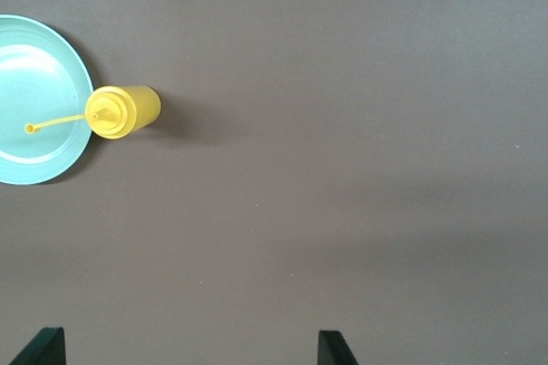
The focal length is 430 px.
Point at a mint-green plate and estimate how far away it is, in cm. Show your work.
Position in the image: (9, 74)
Endpoints: (7, 181), (15, 15)
Size in the image = √((15 - 7)² + (181 - 15)²) = 166 px
Actual size ≈ 19.8 cm
Depth = focal length · actual size / size in the image = 430 · 19.8 / 166 = 51.3 cm
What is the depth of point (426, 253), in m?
0.551
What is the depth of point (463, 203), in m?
0.534
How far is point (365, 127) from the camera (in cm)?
51.9
